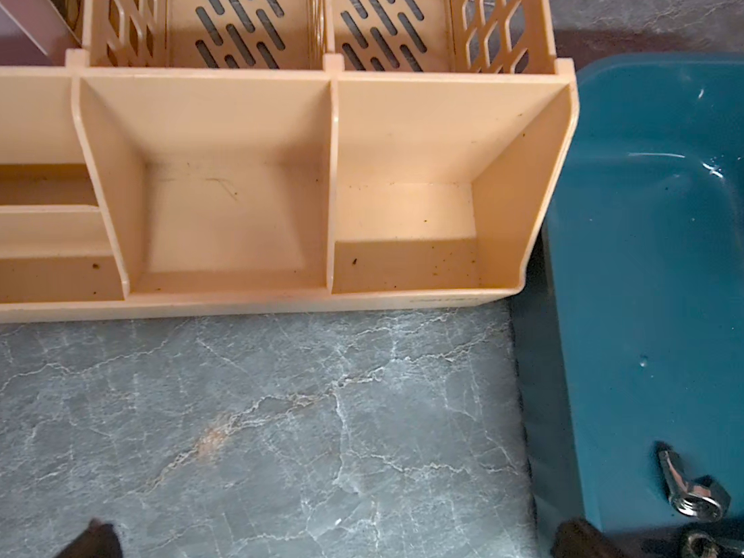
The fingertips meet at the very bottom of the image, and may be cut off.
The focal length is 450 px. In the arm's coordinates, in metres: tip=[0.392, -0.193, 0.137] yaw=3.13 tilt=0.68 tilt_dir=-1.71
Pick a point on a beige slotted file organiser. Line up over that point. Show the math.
Beige slotted file organiser: at (312, 151)
Going straight down, the gripper lands at: (311, 454)
Error right in the image ≈ -0.002 m
Error up in the image ≈ 0.121 m
Image right, in the arm's axes = (cos(yaw), sin(yaw)) = (cos(3.13), sin(3.13)) = (-1.000, 0.012)
Image up, in the arm's axes = (-sin(yaw), cos(yaw)) = (-0.012, -1.000)
Move = error right * image right + error up * image up = -0.002 * (-1.000, 0.012) + 0.121 * (-0.012, -1.000) = (0.001, -0.121) m
New position = tip + move = (0.392, -0.193) + (0.001, -0.121) = (0.393, -0.314) m
Length of the move = sqrt(0.001^2 + (-0.121)^2) = 0.121 m
Lined up before the move (within 0.02 m)? 0.121 >= 0.02, so no
